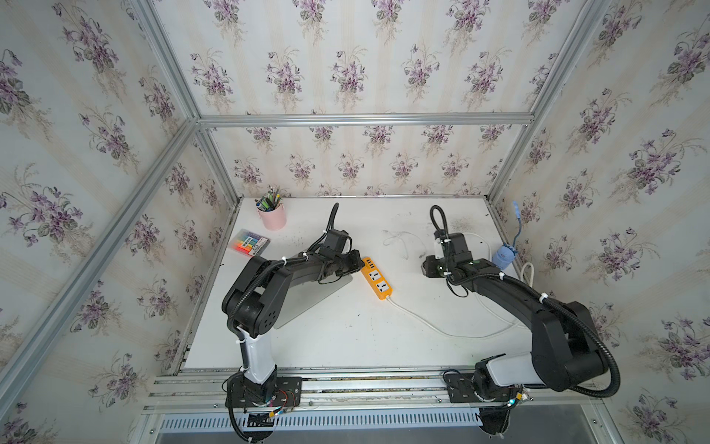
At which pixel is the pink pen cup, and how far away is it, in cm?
(275, 219), 104.3 cm
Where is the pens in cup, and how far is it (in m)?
(273, 200), 1.049 m
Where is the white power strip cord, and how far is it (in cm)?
(391, 310), 89.7 cm
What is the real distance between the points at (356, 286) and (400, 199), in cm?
49.2
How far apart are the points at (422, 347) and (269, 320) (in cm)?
51.9
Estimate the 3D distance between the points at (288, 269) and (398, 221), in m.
0.671
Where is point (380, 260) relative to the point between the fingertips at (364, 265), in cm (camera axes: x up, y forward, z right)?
1.2, 3.8, 5.9
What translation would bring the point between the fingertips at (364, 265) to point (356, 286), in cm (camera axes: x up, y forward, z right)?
-7.4, -1.3, -2.9
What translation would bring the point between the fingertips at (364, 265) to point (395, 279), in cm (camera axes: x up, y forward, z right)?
-5.1, -0.4, 10.8
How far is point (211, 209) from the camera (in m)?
1.083
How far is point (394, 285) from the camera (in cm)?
93.9
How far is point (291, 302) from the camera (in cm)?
90.1
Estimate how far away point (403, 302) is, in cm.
90.6
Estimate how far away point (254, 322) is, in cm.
48.6
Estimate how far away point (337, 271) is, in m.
0.835
